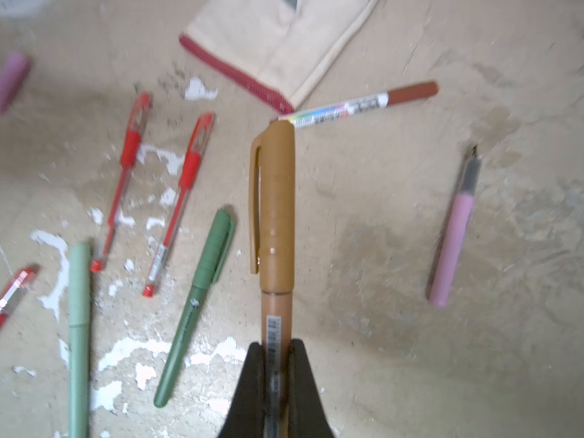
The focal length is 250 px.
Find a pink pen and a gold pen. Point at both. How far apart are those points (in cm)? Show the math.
Pink pen: at (464, 201), depth: about 18.1 cm
Gold pen: at (271, 171), depth: about 8.6 cm
Difference across the image: about 14.2 cm
Depth difference = 18.1 - 8.6 = 9.5 cm
Straight-line distance = sqrt(difference across the image^2 + depth difference^2) = sqrt(14.2^2 + 9.5^2) = 17.1 cm
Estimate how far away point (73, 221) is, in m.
0.208
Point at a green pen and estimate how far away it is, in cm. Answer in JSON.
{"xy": [220, 234], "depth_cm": 18.7}
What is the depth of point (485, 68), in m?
0.213
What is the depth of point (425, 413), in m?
0.166
